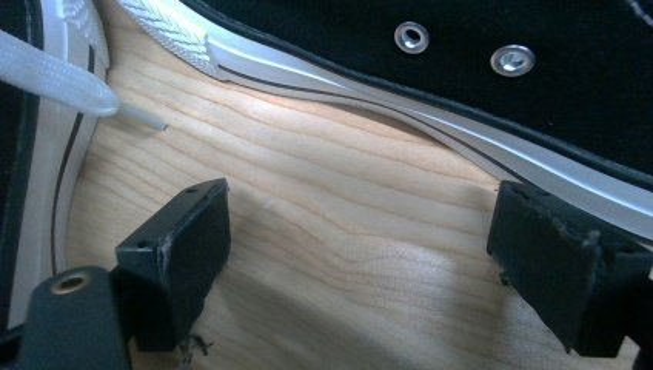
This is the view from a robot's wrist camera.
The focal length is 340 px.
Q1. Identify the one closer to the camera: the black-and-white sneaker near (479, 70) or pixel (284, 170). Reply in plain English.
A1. The black-and-white sneaker near (479, 70) is in front.

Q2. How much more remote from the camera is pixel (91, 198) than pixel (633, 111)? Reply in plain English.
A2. Around 4.6 cm deeper.

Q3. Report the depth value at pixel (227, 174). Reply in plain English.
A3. About 11.8 cm from the camera.

